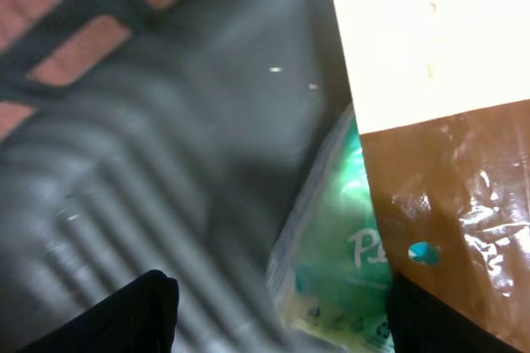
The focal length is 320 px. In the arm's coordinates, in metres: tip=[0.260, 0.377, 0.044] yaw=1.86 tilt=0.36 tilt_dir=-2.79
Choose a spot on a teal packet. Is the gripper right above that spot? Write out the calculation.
Teal packet: pixel (329, 271)
Going straight down, the gripper lands at: (279, 263)
Error right in the picture ≈ 0.014 m
Error up in the picture ≈ 0.006 m (measured in the arm's xy plane; from this camera angle, the point appears below the landing spot)
Picture right, in the arm's axes = (cos(yaw), sin(yaw)) = (cos(1.86), sin(1.86)) = (-0.285, 0.958)
Picture up, in the arm's axes = (-sin(yaw), cos(yaw)) = (-0.958, -0.285)
Move = error right · picture right + error up · picture up = 0.014 · (-0.285, 0.958) + 0.006 · (-0.958, -0.285) = (-0.010, 0.012) m
Target = tip + move = (0.260, 0.377) + (-0.010, 0.012) = (0.250, 0.389) m
Distance to move = √((-0.010)² + 0.012²) = 0.016 m
Lined up (within 0.02 m)? 0.016 < 0.02, so yes
